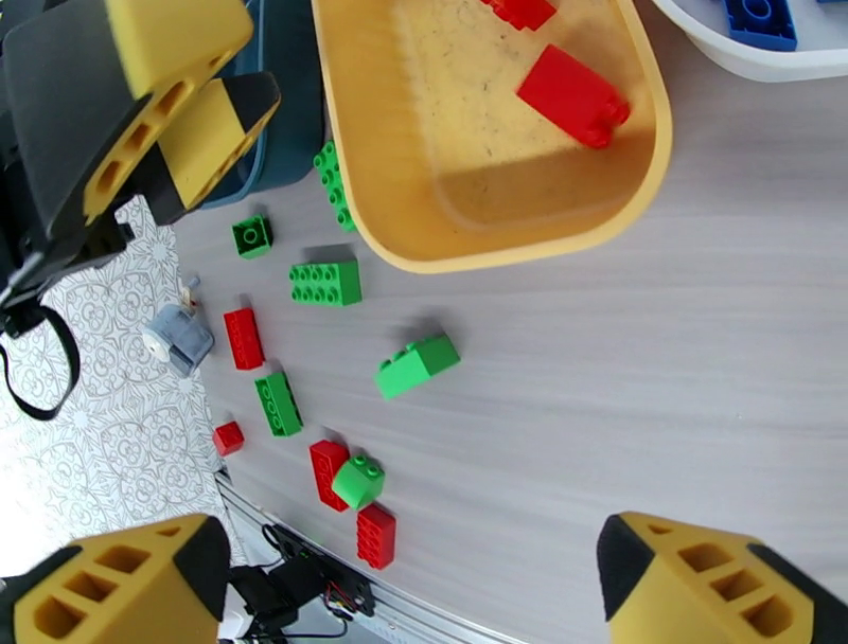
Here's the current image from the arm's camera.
For the shortest reach from an image edge to the red lego at 561,88, should the arm enter from the right or left edge? Answer in JSON.
=> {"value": "right"}
Which wording, farther from or closer to, turns 'the red lego at 561,88 is ___ the lens than the green lego at 425,358' into an incorrect statement? Answer in JSON.
=> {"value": "farther from"}
After rotating this photo by 360 degrees, is the red lego at 561,88 to the left or right of the green lego at 425,358? Answer in JSON.
=> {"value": "right"}
If the red lego at 561,88 were perfectly sharp in this shot, would any blur on the green lego at 425,358 come from it being behind the focus or in front of the focus? Answer in JSON.
=> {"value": "behind the focus"}
